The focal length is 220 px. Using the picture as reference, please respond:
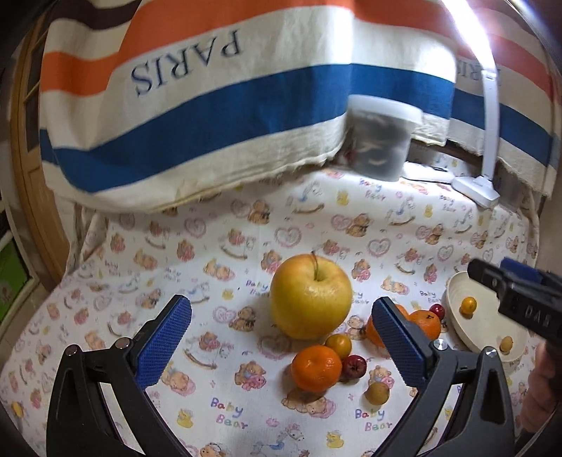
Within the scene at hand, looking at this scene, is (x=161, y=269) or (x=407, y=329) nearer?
(x=407, y=329)

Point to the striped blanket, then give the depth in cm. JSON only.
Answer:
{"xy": [224, 105], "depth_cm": 18.3}

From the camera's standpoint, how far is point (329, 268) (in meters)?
0.217

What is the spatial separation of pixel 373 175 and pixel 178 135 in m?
0.239

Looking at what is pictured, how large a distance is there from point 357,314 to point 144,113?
13.50 inches

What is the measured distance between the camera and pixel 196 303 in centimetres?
25.1

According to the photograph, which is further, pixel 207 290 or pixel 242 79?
pixel 207 290

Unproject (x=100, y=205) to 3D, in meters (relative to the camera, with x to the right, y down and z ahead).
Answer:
(-0.222, -0.036, 0.198)

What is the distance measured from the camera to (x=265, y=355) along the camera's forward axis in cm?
19.8

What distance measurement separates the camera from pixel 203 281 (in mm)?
287

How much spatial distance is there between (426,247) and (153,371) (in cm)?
35.5

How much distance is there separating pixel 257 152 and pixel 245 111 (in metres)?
0.045

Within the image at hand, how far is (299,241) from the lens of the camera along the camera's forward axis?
29.7 centimetres

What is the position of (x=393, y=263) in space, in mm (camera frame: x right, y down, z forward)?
(175, 43, 296)

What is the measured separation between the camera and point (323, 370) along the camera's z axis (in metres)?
0.153

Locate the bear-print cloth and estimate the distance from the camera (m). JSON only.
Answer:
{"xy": [217, 253], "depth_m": 0.305}

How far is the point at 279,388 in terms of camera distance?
16.5 cm

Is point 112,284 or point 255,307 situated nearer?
point 255,307

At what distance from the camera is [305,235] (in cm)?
29.1

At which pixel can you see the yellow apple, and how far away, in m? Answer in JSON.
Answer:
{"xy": [311, 297], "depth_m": 0.186}
